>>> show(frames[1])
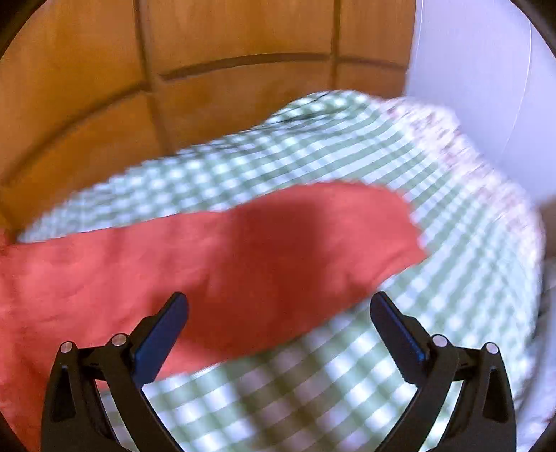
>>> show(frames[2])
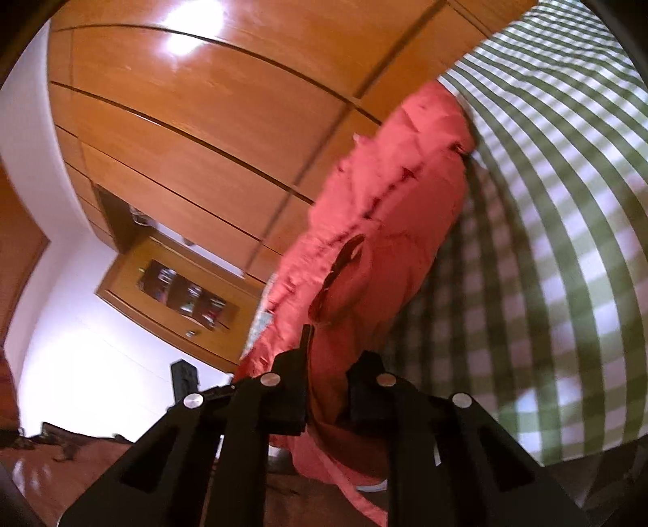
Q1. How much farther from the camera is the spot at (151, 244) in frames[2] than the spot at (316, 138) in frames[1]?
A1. 2.048 m

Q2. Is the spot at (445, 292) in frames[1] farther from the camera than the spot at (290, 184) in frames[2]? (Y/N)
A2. N

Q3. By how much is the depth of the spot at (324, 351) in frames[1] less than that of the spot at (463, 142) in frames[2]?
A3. 0.044 m

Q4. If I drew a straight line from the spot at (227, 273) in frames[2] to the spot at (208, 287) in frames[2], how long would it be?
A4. ~0.253 m

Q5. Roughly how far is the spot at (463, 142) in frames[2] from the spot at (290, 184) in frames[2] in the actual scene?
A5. ~0.684 m

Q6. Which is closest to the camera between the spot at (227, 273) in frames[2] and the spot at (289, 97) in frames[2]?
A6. the spot at (289, 97) in frames[2]

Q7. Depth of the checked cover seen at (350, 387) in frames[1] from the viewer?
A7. ~0.135 m

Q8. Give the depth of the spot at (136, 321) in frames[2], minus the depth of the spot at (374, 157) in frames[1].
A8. 1.727 m

